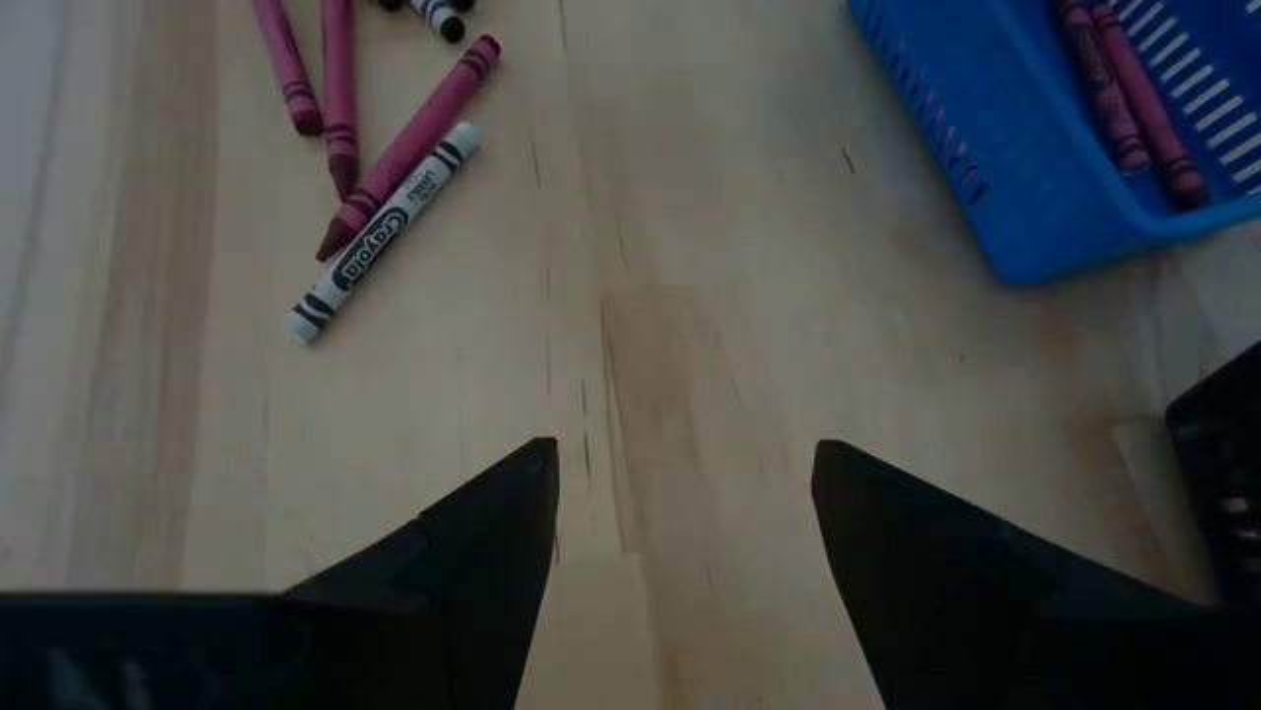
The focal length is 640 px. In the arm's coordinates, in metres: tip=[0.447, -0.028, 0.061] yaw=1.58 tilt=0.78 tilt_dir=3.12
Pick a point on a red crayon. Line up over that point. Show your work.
Red crayon: pixel (1179, 176)
Where the gripper would land: (667, 533)
Gap right in the image ≈ 0.168 m
Gap up in the image ≈ 0.112 m
Image right, in the arm's axes = (cos(yaw), sin(yaw)) = (cos(1.58), sin(1.58)) = (-0.009, 1.000)
Image up, in the arm's axes = (-sin(yaw), cos(yaw)) = (-1.000, -0.009)
Move = gap right × image right + gap up × image up = 0.168 × (-0.009, 1.000) + 0.112 × (-1.000, -0.009) = (-0.114, 0.167) m
Target = tip + move = (0.447, -0.028) + (-0.114, 0.167) = (0.333, 0.139) m
Length of the move = √((-0.114)² + 0.167²) = 0.202 m
Lined up already (within 0.02 m)? 0.202 ≥ 0.02, so no
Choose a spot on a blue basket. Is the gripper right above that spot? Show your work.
Blue basket: pixel (978, 66)
Where the gripper would land: (667, 533)
Gap right in the image ≈ 0.083 m
Gap up in the image ≈ 0.115 m
Image right, in the arm's axes = (cos(yaw), sin(yaw)) = (cos(1.58), sin(1.58)) = (-0.009, 1.000)
Image up, in the arm's axes = (-sin(yaw), cos(yaw)) = (-1.000, -0.009)
Move = gap right × image right + gap up × image up = 0.083 × (-0.009, 1.000) + 0.115 × (-1.000, -0.009) = (-0.116, 0.082) m
Target = tip + move = (0.447, -0.028) + (-0.116, 0.082) = (0.331, 0.054) m
Length of the move = √((-0.116)² + 0.082²) = 0.142 m
Lined up (within 0.02 m)? 0.142 ≥ 0.02, so no
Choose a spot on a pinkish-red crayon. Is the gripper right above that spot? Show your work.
Pinkish-red crayon: pixel (304, 121)
Where the gripper would land: (667, 533)
Gap right in the image ≈ -0.111 m
Gap up in the image ≈ 0.121 m
Image right, in the arm's axes = (cos(yaw), sin(yaw)) = (cos(1.58), sin(1.58)) = (-0.009, 1.000)
Image up, in the arm's axes = (-sin(yaw), cos(yaw)) = (-1.000, -0.009)
Move = gap right × image right + gap up × image up = -0.111 × (-0.009, 1.000) + 0.121 × (-1.000, -0.009) = (-0.120, -0.112) m
Target = tip + move = (0.447, -0.028) + (-0.120, -0.112) = (0.327, -0.140) m
Length of the move = √((-0.120)² + (-0.112)²) = 0.164 m
Lined up (within 0.02 m)? 0.164 ≥ 0.02, so no
